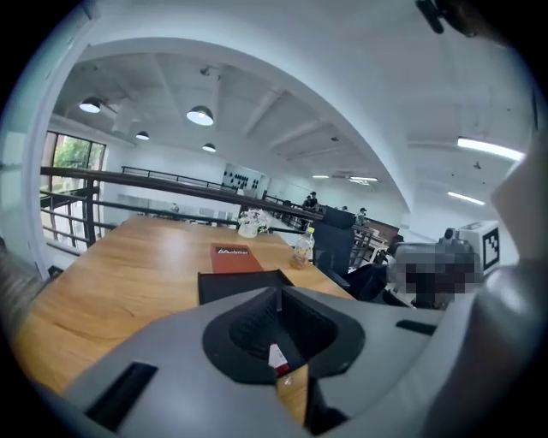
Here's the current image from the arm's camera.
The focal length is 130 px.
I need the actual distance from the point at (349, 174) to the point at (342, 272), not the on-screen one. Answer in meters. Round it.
Estimated: 5.5 m.
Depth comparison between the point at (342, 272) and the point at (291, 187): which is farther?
The point at (291, 187) lies farther out.
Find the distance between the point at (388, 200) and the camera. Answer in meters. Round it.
I'd estimate 4.2 m.
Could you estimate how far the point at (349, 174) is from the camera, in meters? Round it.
Looks like 5.2 m.
